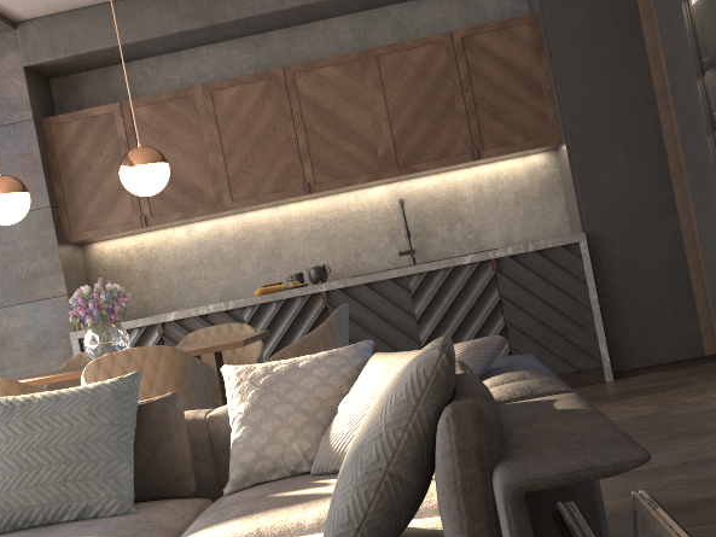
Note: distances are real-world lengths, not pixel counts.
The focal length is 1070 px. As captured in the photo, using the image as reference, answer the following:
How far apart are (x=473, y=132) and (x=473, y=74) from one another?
38cm

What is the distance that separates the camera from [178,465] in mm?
3370

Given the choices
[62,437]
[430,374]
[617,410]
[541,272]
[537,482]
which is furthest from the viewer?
[541,272]

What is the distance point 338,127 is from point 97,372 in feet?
10.8

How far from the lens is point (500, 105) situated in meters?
7.03

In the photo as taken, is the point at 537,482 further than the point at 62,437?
No

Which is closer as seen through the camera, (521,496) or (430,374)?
(521,496)

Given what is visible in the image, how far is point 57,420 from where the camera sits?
3282 millimetres

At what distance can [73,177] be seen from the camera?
7.21m

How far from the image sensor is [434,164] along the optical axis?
7.05 meters

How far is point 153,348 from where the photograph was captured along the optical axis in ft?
13.8

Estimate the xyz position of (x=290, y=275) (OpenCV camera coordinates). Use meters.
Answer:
(-0.46, 0.05, 7.23)

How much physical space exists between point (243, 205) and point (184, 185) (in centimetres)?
43

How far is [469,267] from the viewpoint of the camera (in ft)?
22.4

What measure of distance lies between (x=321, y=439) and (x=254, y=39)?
4.83 metres

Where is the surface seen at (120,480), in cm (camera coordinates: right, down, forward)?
(-71, 64, 317)

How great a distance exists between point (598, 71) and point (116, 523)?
4820 mm

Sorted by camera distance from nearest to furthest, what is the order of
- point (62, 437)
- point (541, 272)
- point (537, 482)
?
1. point (537, 482)
2. point (62, 437)
3. point (541, 272)

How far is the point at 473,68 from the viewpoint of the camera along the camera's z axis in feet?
23.1

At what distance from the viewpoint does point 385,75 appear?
23.2ft

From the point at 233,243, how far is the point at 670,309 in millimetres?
2967

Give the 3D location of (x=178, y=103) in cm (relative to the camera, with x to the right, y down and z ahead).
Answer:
(-121, -111, 716)

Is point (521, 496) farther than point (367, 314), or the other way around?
point (367, 314)
